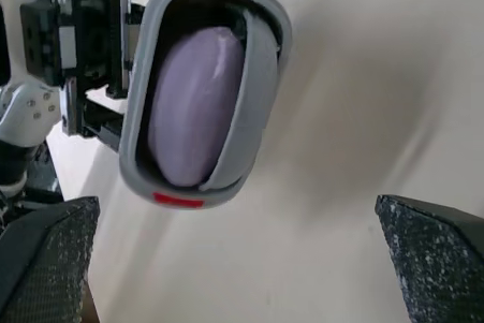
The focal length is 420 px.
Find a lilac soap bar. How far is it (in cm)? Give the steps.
Pixel: (191, 113)
Edge pixels: (177, 185), (210, 27)
Apparent size = √((210 − 177)² + (185 − 27)²) = 161 px
Physical size ≈ 4.7 cm
Depth = focal length × physical size / apparent size = 420 × 4.7 / 161 = 12.3 cm
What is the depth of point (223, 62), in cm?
11.5
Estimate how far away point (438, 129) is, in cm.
13.1
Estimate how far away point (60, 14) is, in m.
0.188
